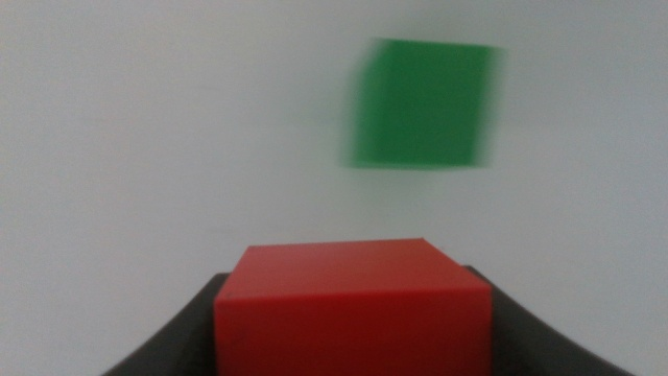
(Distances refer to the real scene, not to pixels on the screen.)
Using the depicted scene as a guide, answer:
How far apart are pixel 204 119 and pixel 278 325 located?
0.162 meters

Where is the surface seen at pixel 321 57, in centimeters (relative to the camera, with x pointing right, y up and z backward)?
(-0.6, 6.6, -23.8)

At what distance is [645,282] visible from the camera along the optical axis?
25.2 cm

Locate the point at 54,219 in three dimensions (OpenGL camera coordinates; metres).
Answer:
(-0.131, -0.015, -0.224)

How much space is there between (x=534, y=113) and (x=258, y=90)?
14.4 cm

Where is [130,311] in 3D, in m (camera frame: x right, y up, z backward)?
(-0.097, -0.059, -0.227)

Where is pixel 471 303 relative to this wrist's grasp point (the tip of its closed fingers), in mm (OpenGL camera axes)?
(24, 8, 22)

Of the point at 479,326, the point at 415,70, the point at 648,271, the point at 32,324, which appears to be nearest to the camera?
the point at 479,326

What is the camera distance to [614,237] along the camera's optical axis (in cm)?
25.1

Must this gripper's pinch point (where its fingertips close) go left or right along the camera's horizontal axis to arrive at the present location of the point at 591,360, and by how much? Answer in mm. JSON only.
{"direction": "right", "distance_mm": 37}

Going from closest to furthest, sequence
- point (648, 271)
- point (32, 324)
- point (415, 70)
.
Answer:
point (415, 70)
point (32, 324)
point (648, 271)

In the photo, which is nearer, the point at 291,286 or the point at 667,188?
the point at 291,286

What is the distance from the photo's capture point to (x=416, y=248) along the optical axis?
0.135 meters

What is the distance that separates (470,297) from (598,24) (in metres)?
0.225

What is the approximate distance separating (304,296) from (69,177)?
182mm

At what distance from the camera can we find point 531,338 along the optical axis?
0.268 ft

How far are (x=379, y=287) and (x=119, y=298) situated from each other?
177 mm

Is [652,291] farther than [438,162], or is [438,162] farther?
[652,291]

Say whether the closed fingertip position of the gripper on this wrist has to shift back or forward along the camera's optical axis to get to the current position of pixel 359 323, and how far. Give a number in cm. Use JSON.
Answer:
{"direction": "back", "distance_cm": 2.9}

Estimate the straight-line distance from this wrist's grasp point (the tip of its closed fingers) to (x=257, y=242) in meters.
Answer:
0.123

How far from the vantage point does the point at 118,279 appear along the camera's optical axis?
227mm

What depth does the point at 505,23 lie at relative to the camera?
0.249 metres

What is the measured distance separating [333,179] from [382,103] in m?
0.067

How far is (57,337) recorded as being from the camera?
22.3 cm

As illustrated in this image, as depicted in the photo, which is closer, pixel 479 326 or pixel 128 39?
pixel 479 326

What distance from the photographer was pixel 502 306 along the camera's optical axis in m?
0.094

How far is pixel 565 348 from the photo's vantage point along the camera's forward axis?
0.079m
